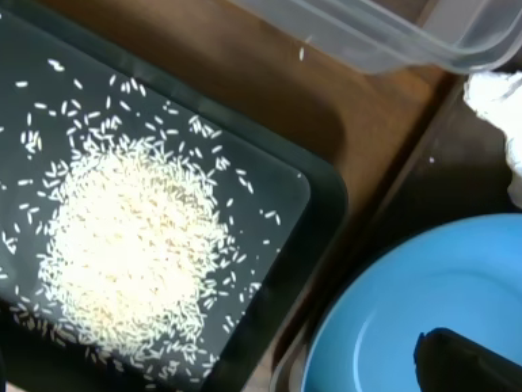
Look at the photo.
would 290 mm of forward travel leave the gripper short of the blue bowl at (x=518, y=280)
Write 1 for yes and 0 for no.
0
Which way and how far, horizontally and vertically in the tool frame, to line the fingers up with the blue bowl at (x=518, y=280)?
185 mm right; 84 mm down
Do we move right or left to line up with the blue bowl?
Right
